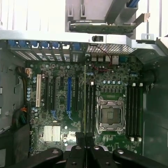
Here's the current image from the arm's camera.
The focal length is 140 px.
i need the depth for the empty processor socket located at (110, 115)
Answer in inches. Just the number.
15.0
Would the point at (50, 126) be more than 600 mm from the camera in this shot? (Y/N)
N
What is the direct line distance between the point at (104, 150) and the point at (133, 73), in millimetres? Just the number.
327
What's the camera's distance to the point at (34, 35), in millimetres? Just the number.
227
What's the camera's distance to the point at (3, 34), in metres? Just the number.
0.224
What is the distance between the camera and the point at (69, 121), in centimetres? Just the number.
37.4
